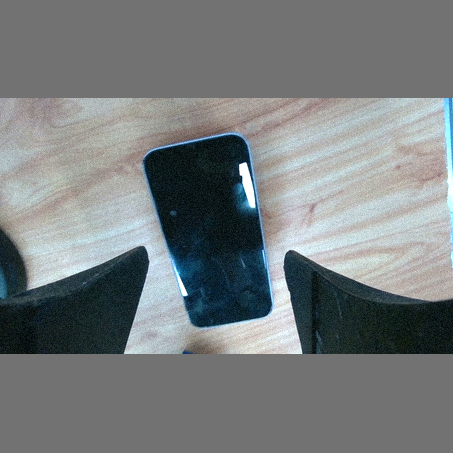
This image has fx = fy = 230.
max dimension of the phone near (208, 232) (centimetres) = 14.6
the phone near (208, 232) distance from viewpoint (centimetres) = 16.7
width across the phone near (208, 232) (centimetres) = 7.2
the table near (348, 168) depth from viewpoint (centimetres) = 16.4
